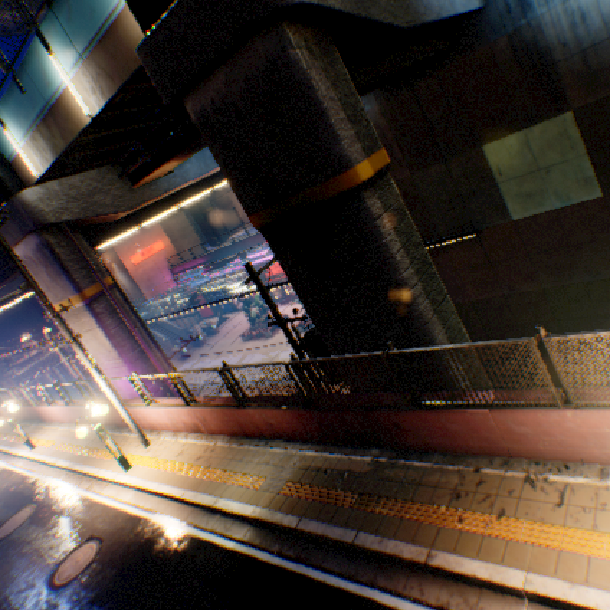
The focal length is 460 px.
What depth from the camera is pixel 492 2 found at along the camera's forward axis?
42.8 ft

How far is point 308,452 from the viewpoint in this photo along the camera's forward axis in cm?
1061

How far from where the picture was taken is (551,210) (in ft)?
51.0

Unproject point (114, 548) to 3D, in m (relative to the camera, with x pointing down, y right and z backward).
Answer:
(5.71, -4.48, -11.77)

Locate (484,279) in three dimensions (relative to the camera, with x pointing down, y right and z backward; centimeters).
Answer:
(-110, 741, -1861)

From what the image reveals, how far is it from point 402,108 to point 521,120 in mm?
4281

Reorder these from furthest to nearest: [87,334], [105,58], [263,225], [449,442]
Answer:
[87,334]
[105,58]
[263,225]
[449,442]

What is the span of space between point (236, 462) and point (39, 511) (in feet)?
27.8

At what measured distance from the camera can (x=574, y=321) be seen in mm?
17382

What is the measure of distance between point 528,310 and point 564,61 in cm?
929

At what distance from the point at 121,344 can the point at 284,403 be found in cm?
1099

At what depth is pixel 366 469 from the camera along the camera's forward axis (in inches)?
359

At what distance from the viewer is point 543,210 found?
15.7 meters

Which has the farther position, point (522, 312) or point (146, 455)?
point (522, 312)

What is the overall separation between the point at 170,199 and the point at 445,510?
19.2 meters

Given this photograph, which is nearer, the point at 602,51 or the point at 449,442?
the point at 449,442

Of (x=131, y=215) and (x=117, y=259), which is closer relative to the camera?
(x=131, y=215)

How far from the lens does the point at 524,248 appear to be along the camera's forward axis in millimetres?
16877

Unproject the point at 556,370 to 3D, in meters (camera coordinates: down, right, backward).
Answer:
(0.84, 3.34, -6.06)

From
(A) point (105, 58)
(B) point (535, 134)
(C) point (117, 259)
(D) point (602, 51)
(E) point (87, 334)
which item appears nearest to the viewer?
(A) point (105, 58)

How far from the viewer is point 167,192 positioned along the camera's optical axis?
2062 centimetres

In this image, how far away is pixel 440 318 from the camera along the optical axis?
9.68 metres

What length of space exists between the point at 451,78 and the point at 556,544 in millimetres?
14162
